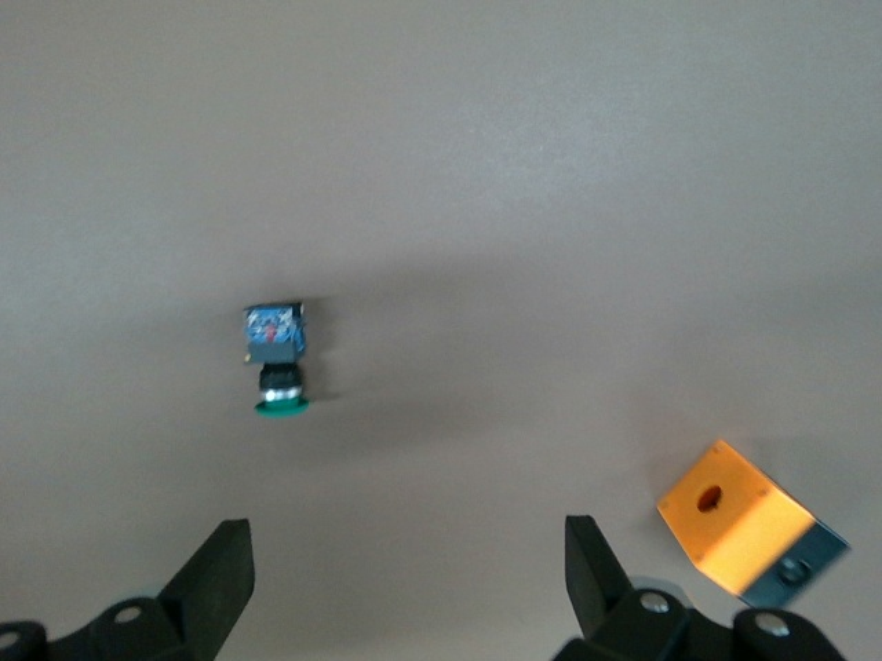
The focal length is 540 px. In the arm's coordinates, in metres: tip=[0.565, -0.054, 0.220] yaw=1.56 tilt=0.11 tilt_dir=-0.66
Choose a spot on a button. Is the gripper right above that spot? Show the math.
Button: pixel (277, 361)
Where the gripper would land: (446, 351)
Offset right in the picture ≈ -0.118 m
Offset up in the picture ≈ -0.001 m
Picture right, in the arm's axes = (cos(yaw), sin(yaw)) = (cos(1.56), sin(1.56)) = (0.011, 1.000)
Picture up, in the arm's axes = (-sin(yaw), cos(yaw)) = (-1.000, 0.011)
Move = offset right × picture right + offset up × picture up = -0.118 × (0.011, 1.000) + (-0.001) × (-1.000, 0.011) = (0.000, -0.118) m
Target = tip + move = (0.565, -0.054) + (0.000, -0.118) = (0.565, -0.172) m
Distance to move = √(0.000² + (-0.118)²) = 0.118 m
Lined up (within 0.02 m)? 0.118 ≥ 0.02, so no
